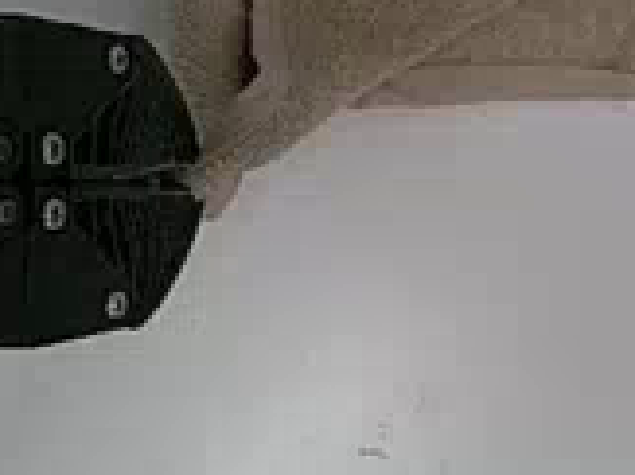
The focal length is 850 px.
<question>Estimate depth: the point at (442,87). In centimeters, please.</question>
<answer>33.4</answer>
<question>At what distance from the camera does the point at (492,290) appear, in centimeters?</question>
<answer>39.1</answer>
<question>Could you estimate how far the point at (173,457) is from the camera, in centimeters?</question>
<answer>35.7</answer>
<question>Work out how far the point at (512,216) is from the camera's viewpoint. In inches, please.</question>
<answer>15.0</answer>
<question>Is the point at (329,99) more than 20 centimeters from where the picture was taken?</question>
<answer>yes</answer>
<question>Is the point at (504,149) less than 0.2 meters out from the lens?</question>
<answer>no</answer>
